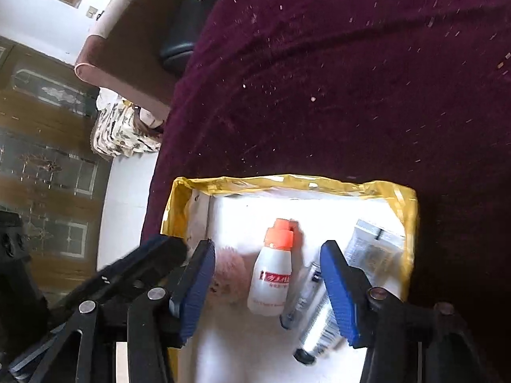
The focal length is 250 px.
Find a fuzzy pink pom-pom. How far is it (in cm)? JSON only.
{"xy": [230, 280], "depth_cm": 17.3}
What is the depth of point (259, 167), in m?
0.21
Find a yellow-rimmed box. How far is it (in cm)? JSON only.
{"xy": [408, 229], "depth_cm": 10.2}
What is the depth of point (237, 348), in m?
0.17
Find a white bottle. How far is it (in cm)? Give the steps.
Position in the image: (271, 283)
Endpoints: (254, 264), (291, 271)
Size in pixels = sqrt((291 - 254)**2 + (271 - 264)**2) = 38 px
Actual size ~ 2.5 cm
Depth = focal length * actual size / size in pixels = 250 * 2.5 / 38 = 16.4 cm
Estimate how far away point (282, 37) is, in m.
0.23
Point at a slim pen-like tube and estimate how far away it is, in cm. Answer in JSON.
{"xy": [303, 292], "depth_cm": 15.1}
